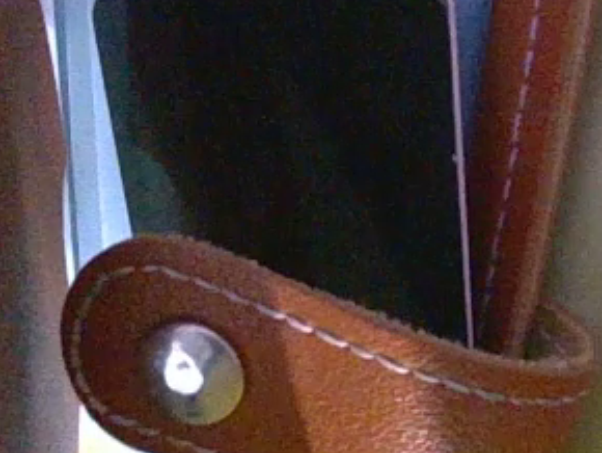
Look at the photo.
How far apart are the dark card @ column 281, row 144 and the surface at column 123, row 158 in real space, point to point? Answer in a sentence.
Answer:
The 3D distance between the dark card @ column 281, row 144 and the surface at column 123, row 158 comes to 2.7 centimetres.
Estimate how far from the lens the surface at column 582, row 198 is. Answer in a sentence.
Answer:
Measured from the camera, the surface at column 582, row 198 is 7.4 centimetres away.
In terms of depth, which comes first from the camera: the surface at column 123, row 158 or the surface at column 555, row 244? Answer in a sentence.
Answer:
Depth-wise, of the surface at column 123, row 158 and the surface at column 555, row 244, the nearer is the surface at column 555, row 244.
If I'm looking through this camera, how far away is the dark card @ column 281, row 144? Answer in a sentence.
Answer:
In camera coordinates, the dark card @ column 281, row 144 has a depth of 8.6 centimetres.
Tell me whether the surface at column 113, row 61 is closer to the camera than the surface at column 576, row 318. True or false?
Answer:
False
